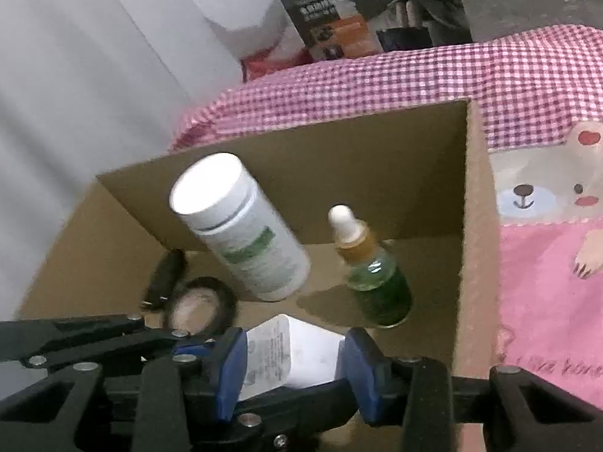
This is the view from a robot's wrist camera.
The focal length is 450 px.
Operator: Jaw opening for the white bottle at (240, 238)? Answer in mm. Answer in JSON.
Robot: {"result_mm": 52}
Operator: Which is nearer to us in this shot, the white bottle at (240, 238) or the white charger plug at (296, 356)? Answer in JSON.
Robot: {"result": "white charger plug"}
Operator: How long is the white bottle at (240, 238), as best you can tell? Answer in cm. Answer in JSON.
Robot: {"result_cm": 11.9}
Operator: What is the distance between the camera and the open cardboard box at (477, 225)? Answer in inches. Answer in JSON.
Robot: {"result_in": 7.1}
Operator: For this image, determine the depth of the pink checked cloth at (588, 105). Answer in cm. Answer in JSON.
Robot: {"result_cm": 30.0}
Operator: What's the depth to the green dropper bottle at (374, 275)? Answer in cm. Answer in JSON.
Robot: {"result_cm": 25.0}
